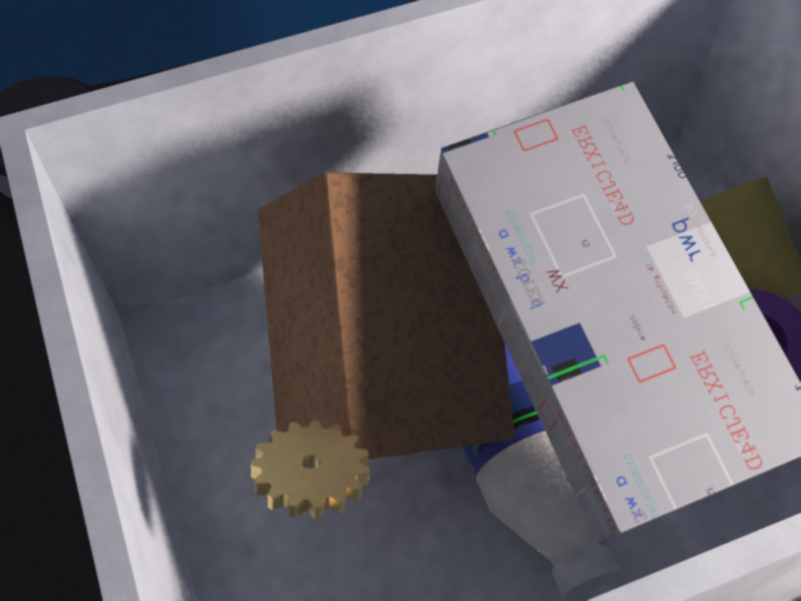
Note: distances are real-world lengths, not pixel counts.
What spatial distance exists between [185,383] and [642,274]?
28.0 centimetres

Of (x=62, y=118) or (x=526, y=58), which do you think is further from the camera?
(x=526, y=58)

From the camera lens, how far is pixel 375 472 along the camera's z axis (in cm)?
52.8

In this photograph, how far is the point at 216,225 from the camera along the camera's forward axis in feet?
1.782

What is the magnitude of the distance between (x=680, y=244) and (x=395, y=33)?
6.88 inches

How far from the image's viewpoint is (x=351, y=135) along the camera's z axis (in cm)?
52.3

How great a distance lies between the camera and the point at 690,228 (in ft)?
1.314

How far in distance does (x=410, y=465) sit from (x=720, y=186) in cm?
27.0

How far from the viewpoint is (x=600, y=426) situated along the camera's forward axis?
371 millimetres

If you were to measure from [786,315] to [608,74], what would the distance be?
17.3 centimetres

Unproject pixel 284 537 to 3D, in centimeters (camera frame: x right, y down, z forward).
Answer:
(-6.0, 12.4, 51.0)

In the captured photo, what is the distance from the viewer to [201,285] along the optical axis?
0.585 meters

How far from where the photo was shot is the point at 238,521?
20.27 inches

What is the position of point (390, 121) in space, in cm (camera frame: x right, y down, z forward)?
(-0.5, -9.6, 52.5)

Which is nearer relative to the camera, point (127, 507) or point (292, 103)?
point (127, 507)

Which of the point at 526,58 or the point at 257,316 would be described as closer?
the point at 526,58

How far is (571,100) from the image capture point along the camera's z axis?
22.43 inches
